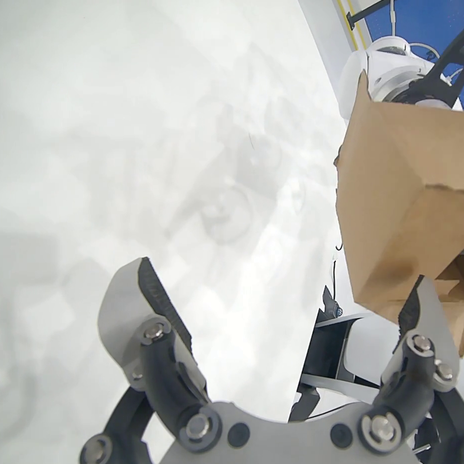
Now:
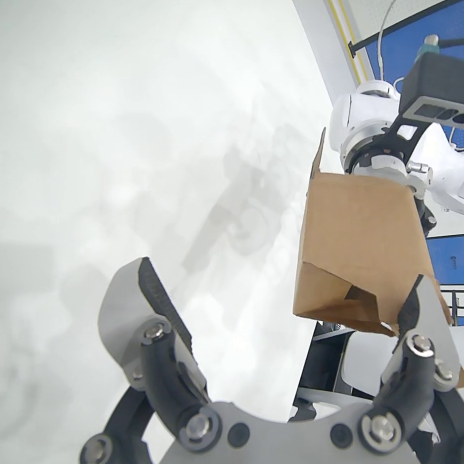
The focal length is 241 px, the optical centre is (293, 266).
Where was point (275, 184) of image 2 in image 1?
[272, 168]
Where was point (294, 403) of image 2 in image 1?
[298, 390]
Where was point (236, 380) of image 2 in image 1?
[239, 372]
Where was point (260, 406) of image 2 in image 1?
[264, 395]
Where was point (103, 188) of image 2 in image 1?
[86, 180]
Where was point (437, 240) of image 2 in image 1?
hidden
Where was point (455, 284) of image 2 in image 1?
hidden
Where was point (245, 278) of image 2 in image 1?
[244, 268]
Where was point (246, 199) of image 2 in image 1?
[242, 185]
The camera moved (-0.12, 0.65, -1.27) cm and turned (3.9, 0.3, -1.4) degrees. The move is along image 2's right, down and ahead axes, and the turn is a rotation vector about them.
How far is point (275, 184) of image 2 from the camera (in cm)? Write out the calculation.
Same point in image 1: (272, 168)
Lens distortion: small
With the camera's turn undone = (272, 168) rotated by (-3.9, -0.3, 1.4) degrees = (273, 186)
Shift in x = 273 − 275 = -2 px, too small to triangulate
Estimated depth ≈ 38.3 cm
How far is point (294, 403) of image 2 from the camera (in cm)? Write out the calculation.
Same point in image 1: (298, 390)
Lens distortion: small
With the camera's turn undone = (298, 390) rotated by (-3.9, -0.3, 1.4) degrees = (294, 412)
Shift in y = 412 − 403 = 9 px, too small to triangulate
Estimated depth ≈ 83.5 cm
